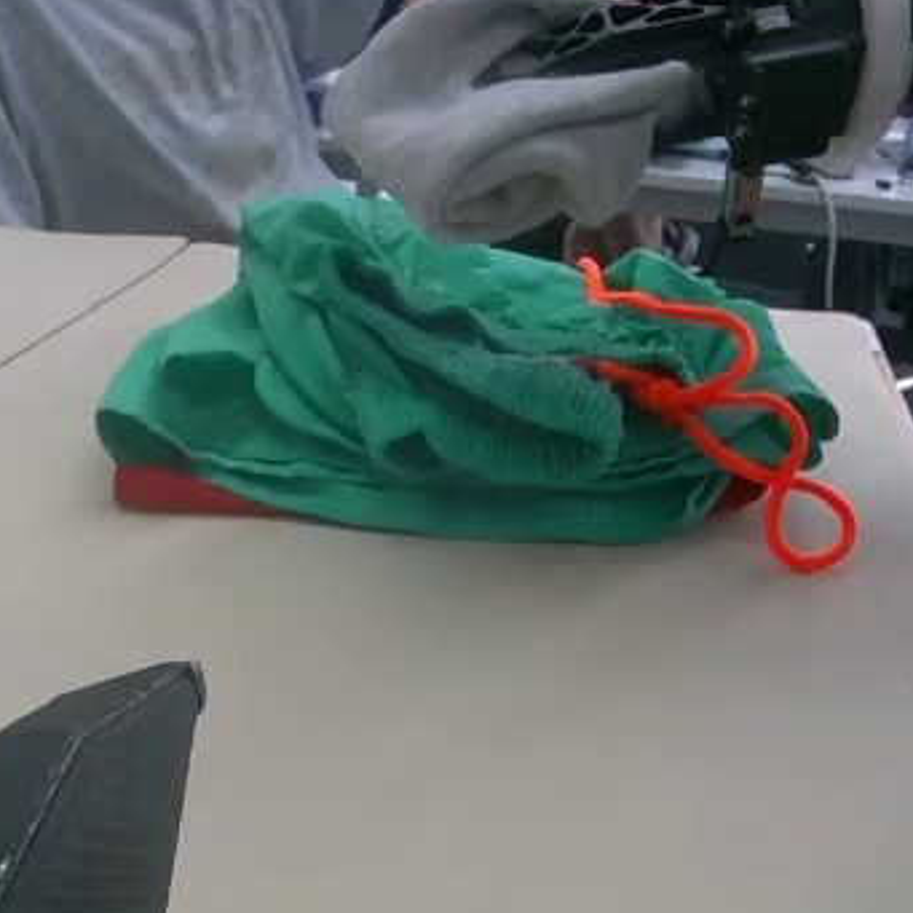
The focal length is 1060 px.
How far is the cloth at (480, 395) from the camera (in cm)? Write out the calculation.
Actual span ≈ 19.1 cm
Endpoints: (192, 316), (706, 458)
Span in pixels = √((706 - 192)² + (458 - 316)²) = 533 px
Distance from the camera = focal length × actual span / span in pixels = 1060 × 19.1 / 533 = 38.0 cm
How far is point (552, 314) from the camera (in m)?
0.403
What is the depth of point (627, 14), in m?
0.292
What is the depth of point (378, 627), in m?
0.317
